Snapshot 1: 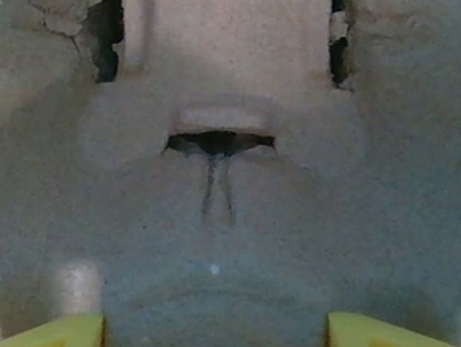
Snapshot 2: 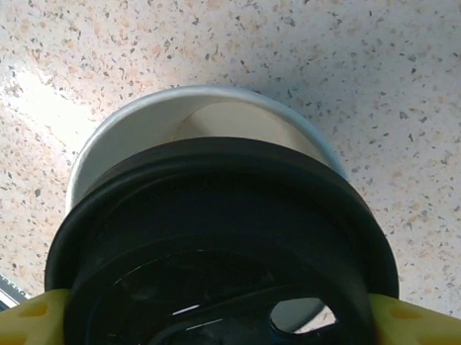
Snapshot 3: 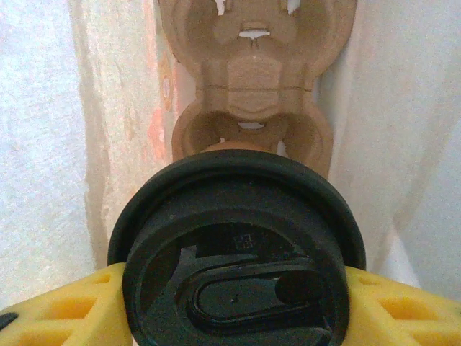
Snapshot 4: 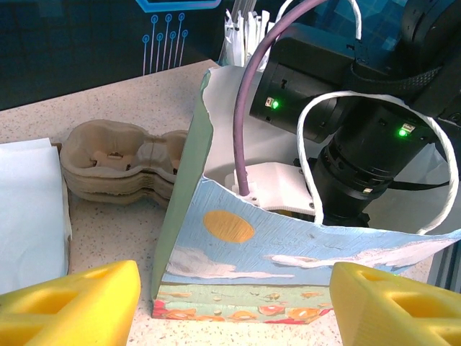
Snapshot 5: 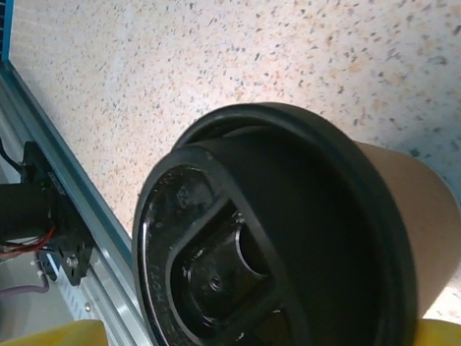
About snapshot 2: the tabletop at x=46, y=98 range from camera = 0.202 m
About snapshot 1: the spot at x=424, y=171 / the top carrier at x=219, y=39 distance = 0.047 m
